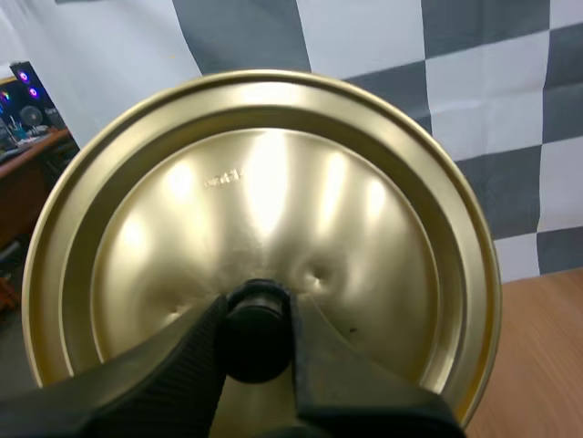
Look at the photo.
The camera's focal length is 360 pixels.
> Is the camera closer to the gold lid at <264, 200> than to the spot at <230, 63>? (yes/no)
Yes
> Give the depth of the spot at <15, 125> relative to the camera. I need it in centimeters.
311.2
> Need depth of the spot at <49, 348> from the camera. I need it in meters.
0.146
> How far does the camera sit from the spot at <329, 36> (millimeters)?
480
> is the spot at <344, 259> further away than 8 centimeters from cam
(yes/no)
Yes
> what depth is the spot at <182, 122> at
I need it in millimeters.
147
